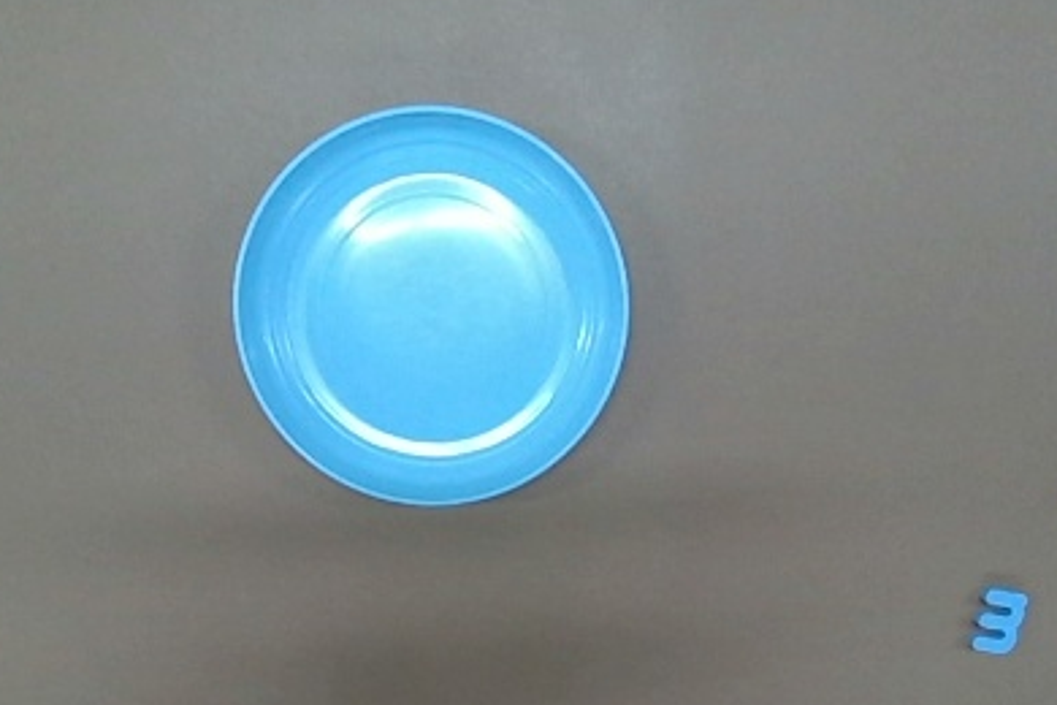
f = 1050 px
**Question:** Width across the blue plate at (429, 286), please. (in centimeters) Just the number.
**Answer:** 19.7

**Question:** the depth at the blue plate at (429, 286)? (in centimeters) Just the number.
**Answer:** 54.0

